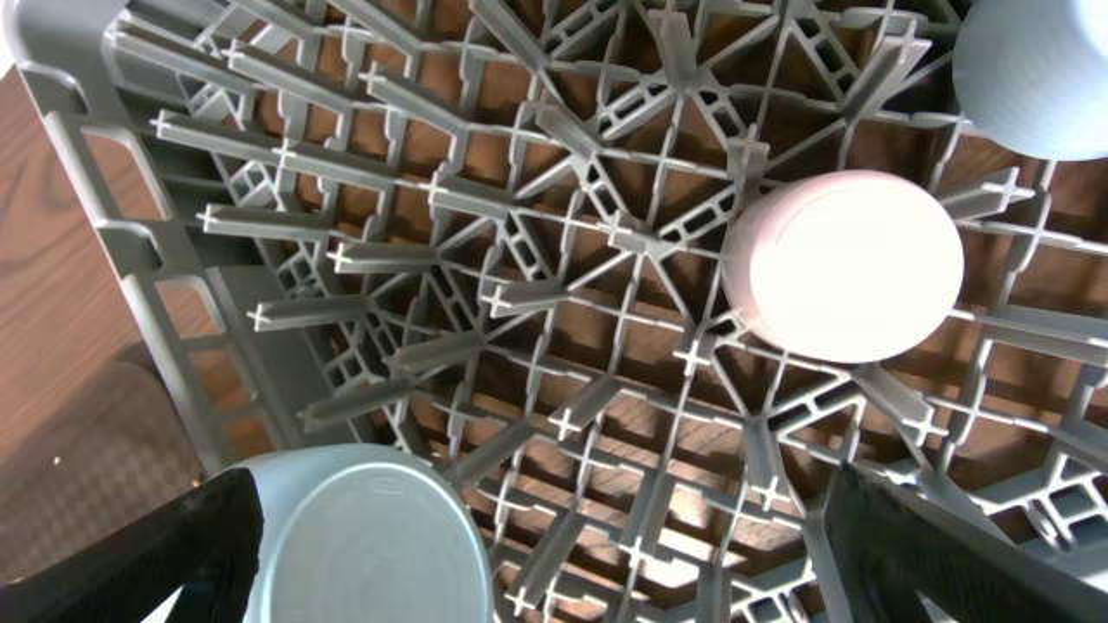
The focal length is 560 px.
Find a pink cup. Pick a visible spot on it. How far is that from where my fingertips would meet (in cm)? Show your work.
Where the fingertips would meet: pixel (547, 515), depth ≈ 9.5 cm
Pink cup: pixel (845, 262), depth ≈ 16.5 cm
Ahead = object depth − fingertip depth = 16.5 − 9.5 = 7.0 cm
Right of the fingertips ≈ 8.8 cm
Down from the fingertips ≈ -4.9 cm
Straight-line distance = √(ahead² + right² + down²) = √(7.0² + 8.8² + (-4.9)²) = 12.3 cm
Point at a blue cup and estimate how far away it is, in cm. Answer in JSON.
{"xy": [1039, 70], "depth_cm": 15.9}
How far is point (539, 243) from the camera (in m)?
0.295
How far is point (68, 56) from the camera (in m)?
0.298
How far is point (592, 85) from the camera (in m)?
0.282
